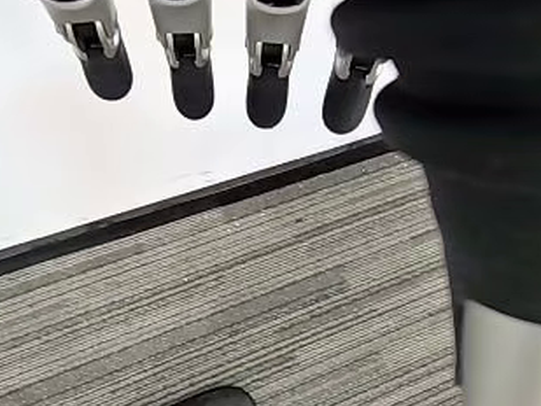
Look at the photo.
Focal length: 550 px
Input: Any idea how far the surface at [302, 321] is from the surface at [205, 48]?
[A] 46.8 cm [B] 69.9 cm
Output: [A] 46.8 cm
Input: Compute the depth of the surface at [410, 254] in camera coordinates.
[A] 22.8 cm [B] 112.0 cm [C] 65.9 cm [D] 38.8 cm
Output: [C] 65.9 cm
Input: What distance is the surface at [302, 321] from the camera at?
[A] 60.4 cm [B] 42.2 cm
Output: [A] 60.4 cm
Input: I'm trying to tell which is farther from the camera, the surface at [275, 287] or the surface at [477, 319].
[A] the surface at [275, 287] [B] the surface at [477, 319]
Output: [A] the surface at [275, 287]
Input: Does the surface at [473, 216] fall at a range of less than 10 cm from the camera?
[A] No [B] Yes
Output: [B] Yes
